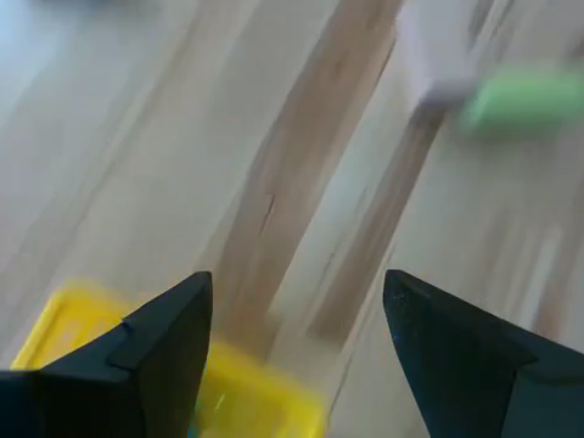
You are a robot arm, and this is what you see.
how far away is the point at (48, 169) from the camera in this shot Around 20.9 centimeters
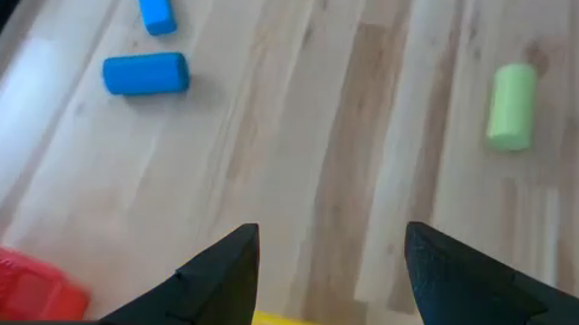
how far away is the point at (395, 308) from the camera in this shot Around 26.1 centimeters
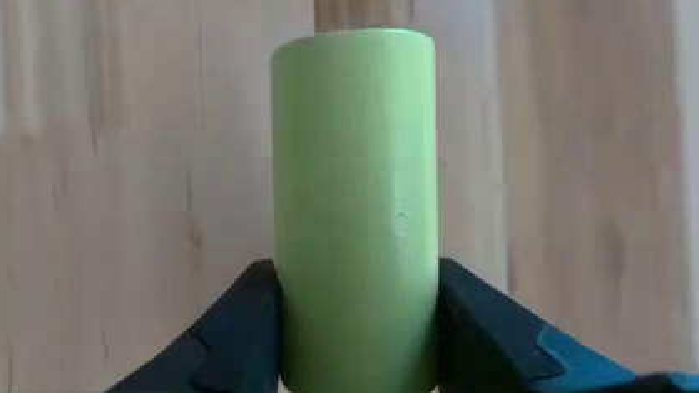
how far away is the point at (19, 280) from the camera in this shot Around 12.7 centimeters
